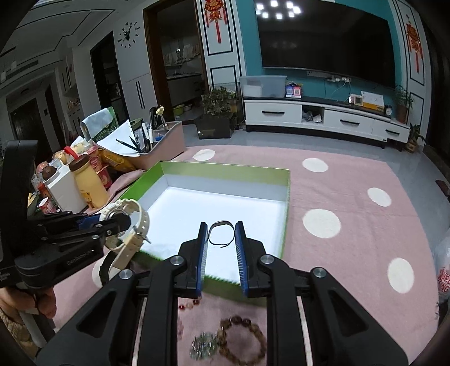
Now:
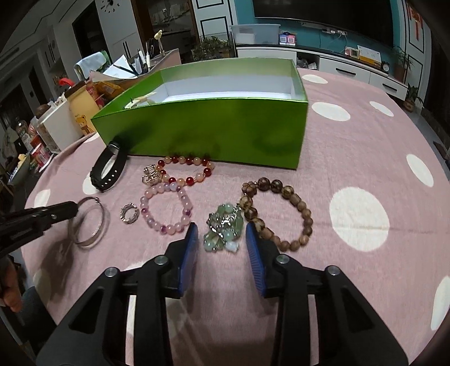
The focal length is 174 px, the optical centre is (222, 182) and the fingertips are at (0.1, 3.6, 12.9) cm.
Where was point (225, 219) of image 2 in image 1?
[204, 344]
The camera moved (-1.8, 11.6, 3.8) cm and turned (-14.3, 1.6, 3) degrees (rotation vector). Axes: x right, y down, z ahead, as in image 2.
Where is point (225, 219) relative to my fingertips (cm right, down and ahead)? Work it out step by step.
Same point in image 1: (204, 344)
Lens distortion: too large to triangulate
Depth by eye ≈ 13.3 cm
Right of the camera = (x − centre x) × depth ÷ focal length = (225 − 222) × 13.3 ÷ 174 = 0.2 cm
Down from the camera = (y − centre y) × depth ÷ focal length = (219 − 182) × 13.3 ÷ 174 = 2.8 cm
From the fingertips = (right, down, depth) − fingertips = (0.2, 2.8, 13.3) − (0.1, 3.6, 12.9) = (0.1, -0.8, 0.4) cm
If I closed now, would that point be between the fingertips? maybe
